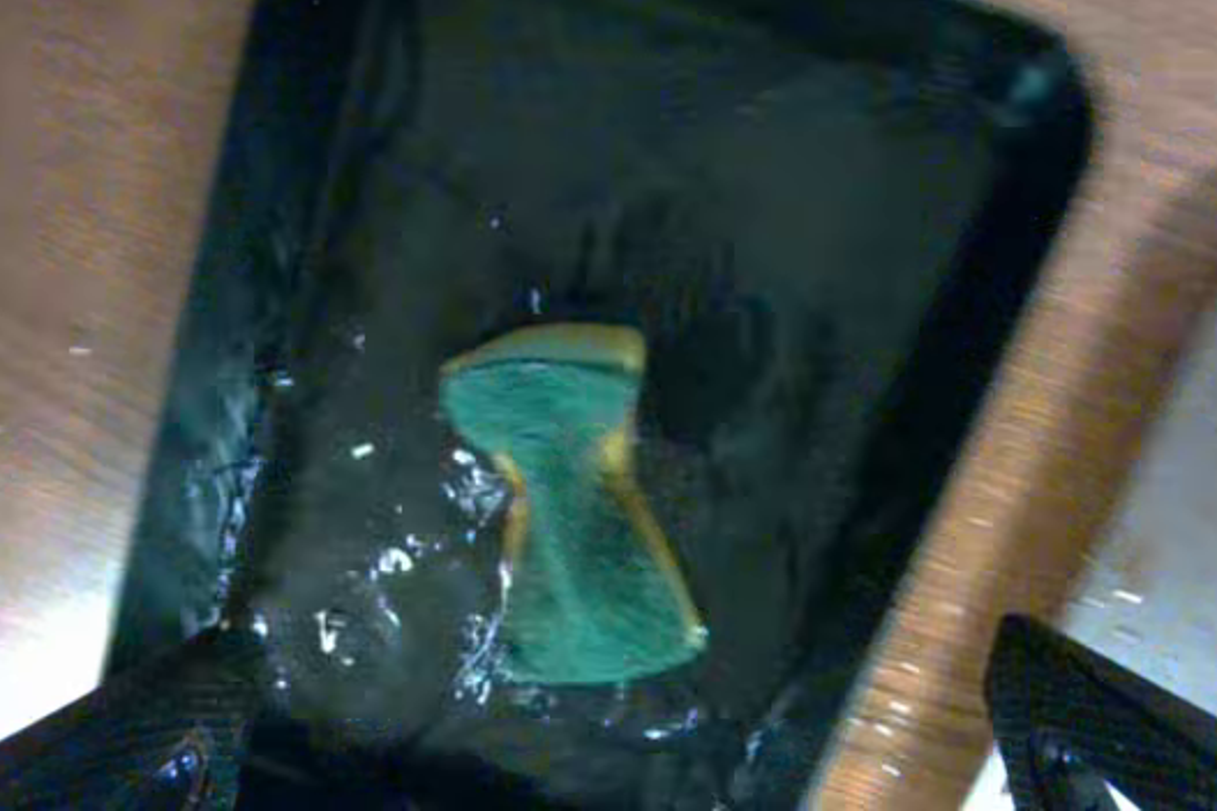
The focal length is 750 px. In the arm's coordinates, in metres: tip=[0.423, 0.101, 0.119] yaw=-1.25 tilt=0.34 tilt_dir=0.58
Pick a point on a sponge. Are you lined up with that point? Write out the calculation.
Sponge: at (566, 523)
Going straight down, the gripper lands at: (661, 456)
Offset right in the image ≈ -0.023 m
Offset up in the image ≈ -0.011 m
Image right, in the arm's axes = (cos(yaw), sin(yaw)) = (cos(-1.25), sin(-1.25)) = (0.315, -0.949)
Image up, in the arm's axes = (-sin(yaw), cos(yaw)) = (0.949, 0.315)
Move = offset right × image right + offset up × image up = -0.023 × (0.315, -0.949) + (-0.011) × (0.949, 0.315) = (-0.018, 0.018) m
New position = tip + move = (0.423, 0.101) + (-0.018, 0.018) = (0.405, 0.119) m
Distance to move = √((-0.018)² + 0.018²) = 0.025 m
Lined up (within 0.02 m)? 0.025 ≥ 0.02, so no
